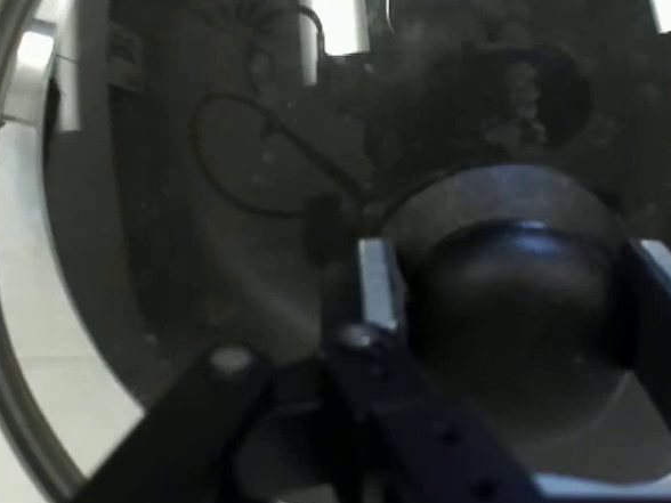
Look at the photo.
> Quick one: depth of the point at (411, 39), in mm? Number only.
199
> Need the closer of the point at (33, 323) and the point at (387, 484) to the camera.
point at (387, 484)
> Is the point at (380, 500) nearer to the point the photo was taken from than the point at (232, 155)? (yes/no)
yes
